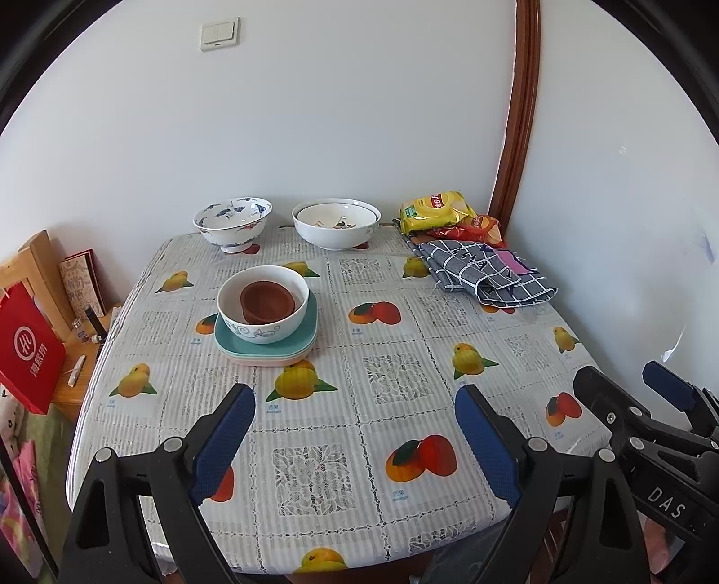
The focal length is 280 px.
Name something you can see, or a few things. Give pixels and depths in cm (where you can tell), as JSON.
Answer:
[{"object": "red bag", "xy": [28, 355]}, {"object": "fruit-print tablecloth", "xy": [396, 373], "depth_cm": 35.8}, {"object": "white bowl", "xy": [256, 332], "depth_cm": 31.0}, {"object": "blue-patterned bowl", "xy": [233, 223]}, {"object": "checked grey cloth", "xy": [485, 274]}]

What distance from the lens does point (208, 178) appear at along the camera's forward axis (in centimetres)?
55.5

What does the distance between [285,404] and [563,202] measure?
77.5 centimetres

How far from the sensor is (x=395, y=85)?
19.85 inches

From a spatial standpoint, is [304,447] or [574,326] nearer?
[304,447]

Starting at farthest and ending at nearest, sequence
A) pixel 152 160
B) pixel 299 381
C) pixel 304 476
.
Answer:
pixel 152 160, pixel 299 381, pixel 304 476

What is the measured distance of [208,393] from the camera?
0.306 m

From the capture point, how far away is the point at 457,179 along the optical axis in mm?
702

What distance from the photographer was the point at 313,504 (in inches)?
8.85

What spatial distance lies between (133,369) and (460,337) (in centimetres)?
51.3

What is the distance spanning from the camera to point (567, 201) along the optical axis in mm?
515

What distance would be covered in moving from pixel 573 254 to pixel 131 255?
1216 mm

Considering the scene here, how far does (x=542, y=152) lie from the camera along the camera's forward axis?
1.790 feet

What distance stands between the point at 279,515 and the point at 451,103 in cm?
89.3

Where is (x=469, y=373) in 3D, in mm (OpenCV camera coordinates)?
(161, 86, 363)

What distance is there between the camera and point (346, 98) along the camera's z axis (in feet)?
1.679

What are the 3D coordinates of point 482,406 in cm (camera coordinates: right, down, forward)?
(4.9, 3.6, 9.3)

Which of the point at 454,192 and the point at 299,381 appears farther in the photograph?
the point at 454,192
